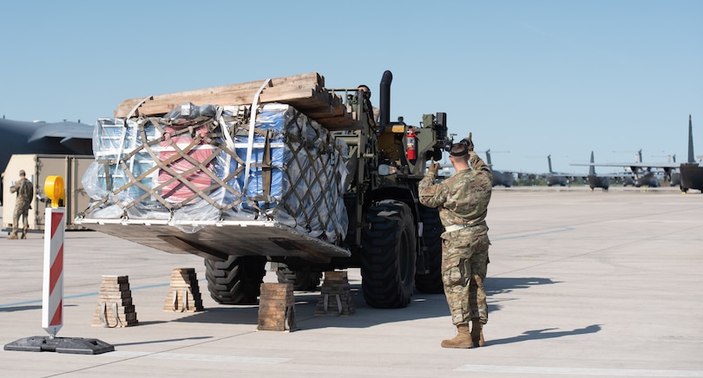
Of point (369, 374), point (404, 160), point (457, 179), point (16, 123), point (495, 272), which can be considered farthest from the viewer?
point (16, 123)

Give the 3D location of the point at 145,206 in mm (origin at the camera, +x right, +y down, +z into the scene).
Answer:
(-2125, 183, 9884)

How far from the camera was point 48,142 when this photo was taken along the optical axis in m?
45.6

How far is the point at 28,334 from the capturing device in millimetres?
9774

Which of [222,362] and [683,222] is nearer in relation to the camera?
[222,362]

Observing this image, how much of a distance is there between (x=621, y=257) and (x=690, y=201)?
43908 millimetres

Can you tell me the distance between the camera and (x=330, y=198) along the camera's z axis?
10805 mm

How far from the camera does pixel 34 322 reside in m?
10.7

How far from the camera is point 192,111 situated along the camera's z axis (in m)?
9.78

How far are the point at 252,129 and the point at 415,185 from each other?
517 centimetres

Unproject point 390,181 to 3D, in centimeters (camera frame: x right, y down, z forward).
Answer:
(53, -10, 1326)

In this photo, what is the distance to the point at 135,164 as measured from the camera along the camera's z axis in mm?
10001

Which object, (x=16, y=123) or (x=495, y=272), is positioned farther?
(x=16, y=123)

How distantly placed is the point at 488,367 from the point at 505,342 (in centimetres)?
150

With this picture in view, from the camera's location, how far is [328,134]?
35.5 ft

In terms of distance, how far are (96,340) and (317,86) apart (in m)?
3.26

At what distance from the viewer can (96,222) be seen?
392 inches

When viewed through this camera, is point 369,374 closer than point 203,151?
Yes

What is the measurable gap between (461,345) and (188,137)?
3457 millimetres

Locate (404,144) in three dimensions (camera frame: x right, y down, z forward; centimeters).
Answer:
(79, -66, 1412)

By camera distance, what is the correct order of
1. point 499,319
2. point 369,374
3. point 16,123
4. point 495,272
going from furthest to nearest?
point 16,123 → point 495,272 → point 499,319 → point 369,374

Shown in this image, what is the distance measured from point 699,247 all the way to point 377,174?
1284 centimetres

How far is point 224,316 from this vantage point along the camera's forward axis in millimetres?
11476
